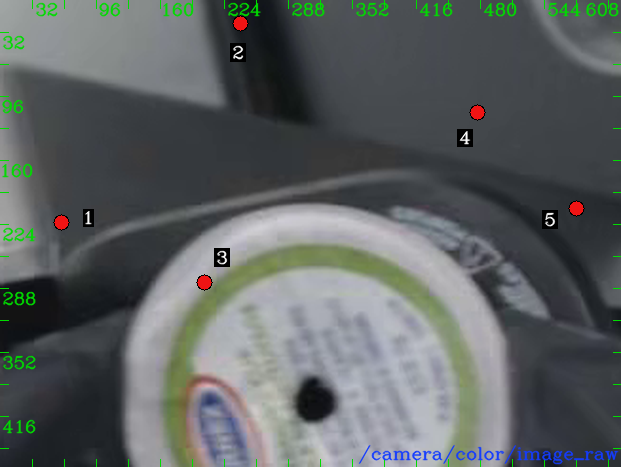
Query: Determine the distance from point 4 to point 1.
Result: 0.306 metres
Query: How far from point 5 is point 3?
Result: 0.274 metres
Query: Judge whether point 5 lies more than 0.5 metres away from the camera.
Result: nope
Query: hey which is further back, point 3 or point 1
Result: point 1
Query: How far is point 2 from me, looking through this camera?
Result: 0.628 metres
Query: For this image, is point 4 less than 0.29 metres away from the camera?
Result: nope
